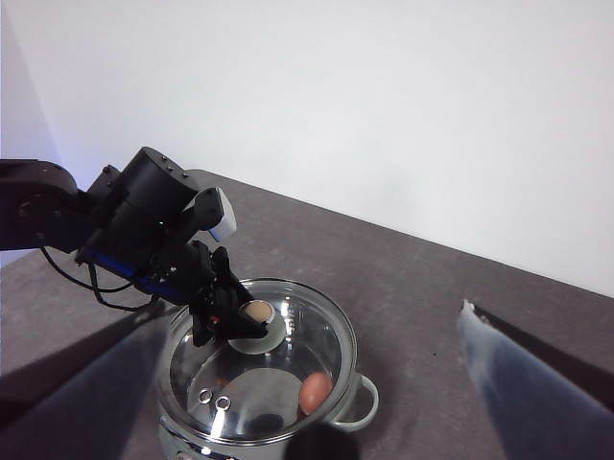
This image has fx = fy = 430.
The spot at (60, 318) appears at a camera distance of 73 centimeters.
For the spot at (511, 136) versus the brown-orange oval egg @ (316, 391), closer to the camera is the brown-orange oval egg @ (316, 391).
Seen from the camera, the spot at (458, 22) lies at a depth of 68 centimeters.
The camera is separated from the spot at (382, 77) by 79 centimeters.
The range from the camera to the spot at (592, 149) is 68 centimeters.
